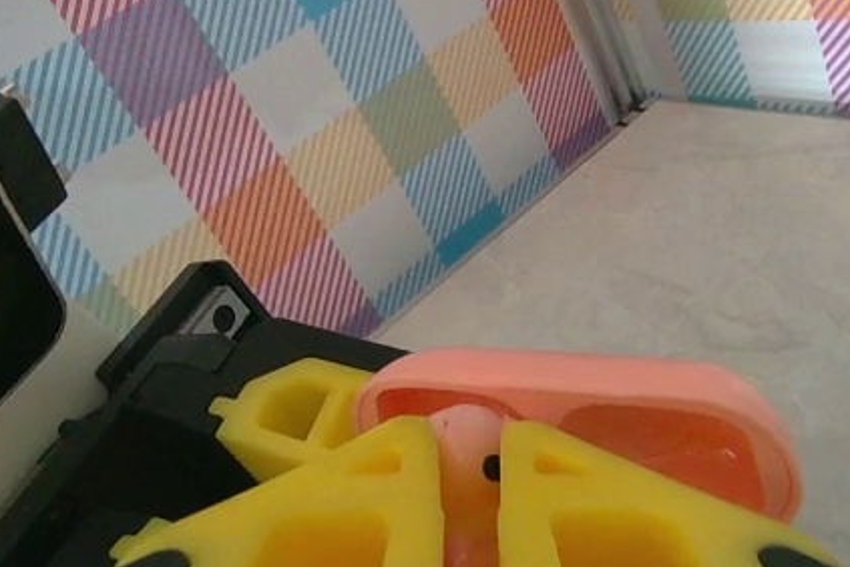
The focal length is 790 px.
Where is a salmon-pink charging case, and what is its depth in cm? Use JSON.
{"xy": [690, 421], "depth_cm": 9.5}
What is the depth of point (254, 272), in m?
0.712
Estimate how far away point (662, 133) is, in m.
0.784
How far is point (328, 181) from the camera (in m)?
0.741
